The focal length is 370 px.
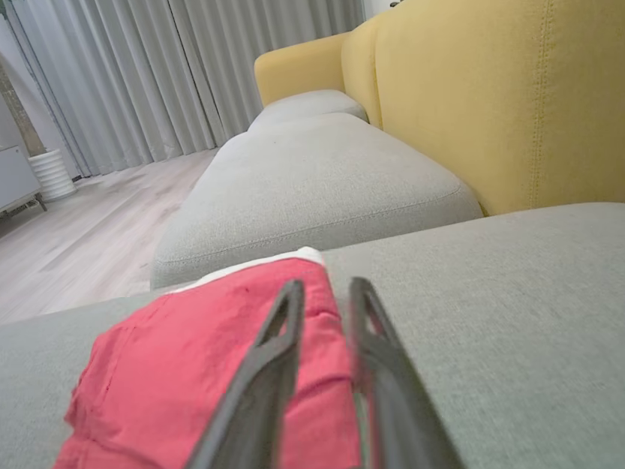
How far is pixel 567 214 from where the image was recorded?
15.27 inches

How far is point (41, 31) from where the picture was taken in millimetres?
3186

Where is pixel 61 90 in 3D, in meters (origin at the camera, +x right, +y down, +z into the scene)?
(-2.211, -1.270, 3.360)

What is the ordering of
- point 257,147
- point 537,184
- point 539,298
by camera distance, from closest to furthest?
point 539,298 → point 537,184 → point 257,147

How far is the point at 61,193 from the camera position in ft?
9.625

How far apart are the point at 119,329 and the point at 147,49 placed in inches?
143.89

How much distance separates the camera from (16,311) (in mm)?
1311

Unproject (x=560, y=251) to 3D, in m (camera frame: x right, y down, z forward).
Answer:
(0.211, 0.014, 0.307)

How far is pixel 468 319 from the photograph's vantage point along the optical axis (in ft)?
0.805

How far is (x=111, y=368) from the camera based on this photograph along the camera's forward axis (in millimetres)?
221

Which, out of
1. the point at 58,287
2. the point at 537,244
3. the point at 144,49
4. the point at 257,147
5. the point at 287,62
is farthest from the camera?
the point at 144,49

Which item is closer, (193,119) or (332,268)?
(332,268)

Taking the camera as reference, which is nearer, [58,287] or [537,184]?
[537,184]

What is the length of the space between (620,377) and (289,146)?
85.7 centimetres

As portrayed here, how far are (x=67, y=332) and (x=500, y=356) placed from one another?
37.5 cm

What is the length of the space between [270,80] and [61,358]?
264.9 centimetres

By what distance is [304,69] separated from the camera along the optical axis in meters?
2.592

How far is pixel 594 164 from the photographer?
0.476 metres

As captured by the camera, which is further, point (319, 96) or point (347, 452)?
point (319, 96)

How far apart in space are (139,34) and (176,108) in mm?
627

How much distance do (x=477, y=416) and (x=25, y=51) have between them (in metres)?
4.281

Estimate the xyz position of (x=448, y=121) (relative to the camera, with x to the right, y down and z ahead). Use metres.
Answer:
(0.263, -0.218, 0.725)

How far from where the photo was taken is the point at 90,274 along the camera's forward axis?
1465 millimetres
